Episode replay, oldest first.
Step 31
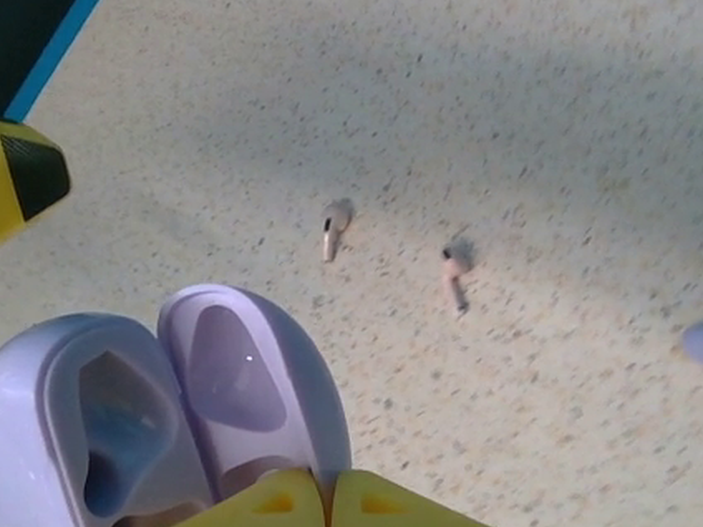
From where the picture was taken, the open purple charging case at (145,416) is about 8.6 cm away.
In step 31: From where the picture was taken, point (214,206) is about 42.6 cm away.
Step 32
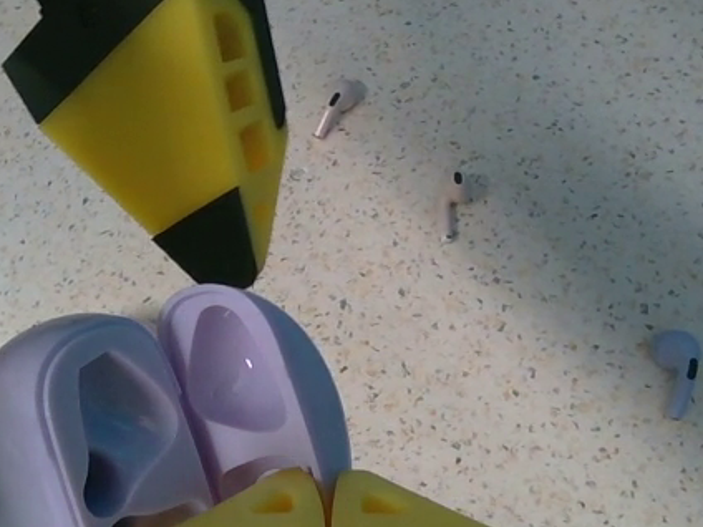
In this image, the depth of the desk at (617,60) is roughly 31.1 cm.
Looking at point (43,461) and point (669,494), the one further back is point (669,494).
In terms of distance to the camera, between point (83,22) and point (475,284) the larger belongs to point (475,284).
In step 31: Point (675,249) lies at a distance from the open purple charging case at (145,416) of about 23.9 cm.
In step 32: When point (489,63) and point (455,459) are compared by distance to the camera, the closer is point (455,459).
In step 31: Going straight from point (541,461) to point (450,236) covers 11.4 cm.
